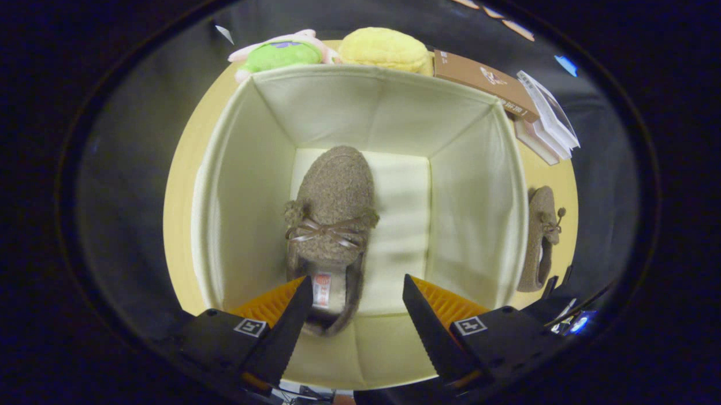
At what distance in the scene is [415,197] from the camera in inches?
9.83

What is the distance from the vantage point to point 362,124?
0.183 metres

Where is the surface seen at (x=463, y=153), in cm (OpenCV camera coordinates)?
(10.7, -6.0, 17.3)

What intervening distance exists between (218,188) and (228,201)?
16 mm

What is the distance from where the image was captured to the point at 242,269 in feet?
0.411

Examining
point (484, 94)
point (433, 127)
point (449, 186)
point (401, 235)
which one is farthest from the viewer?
point (401, 235)

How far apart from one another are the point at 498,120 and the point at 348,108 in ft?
0.436

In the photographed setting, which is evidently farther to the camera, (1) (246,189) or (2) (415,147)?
(2) (415,147)

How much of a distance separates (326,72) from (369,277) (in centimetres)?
25.7

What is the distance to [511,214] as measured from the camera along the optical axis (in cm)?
10.6

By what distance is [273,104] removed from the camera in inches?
5.53

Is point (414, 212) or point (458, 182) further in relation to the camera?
point (414, 212)

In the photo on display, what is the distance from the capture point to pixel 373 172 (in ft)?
0.826

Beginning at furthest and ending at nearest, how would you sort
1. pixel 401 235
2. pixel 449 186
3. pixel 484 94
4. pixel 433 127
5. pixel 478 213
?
pixel 401 235
pixel 449 186
pixel 433 127
pixel 478 213
pixel 484 94

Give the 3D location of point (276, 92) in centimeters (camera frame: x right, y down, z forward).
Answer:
(-7.2, -10.9, 12.3)

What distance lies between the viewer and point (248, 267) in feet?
0.442

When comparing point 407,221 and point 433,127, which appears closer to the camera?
point 433,127

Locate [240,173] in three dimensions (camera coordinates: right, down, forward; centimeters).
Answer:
(-9.5, -2.7, 12.7)

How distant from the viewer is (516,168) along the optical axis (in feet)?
0.328

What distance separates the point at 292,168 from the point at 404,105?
0.555 feet

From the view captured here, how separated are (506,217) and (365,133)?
17.3 cm

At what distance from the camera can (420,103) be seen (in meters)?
0.135

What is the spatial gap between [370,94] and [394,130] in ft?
0.217
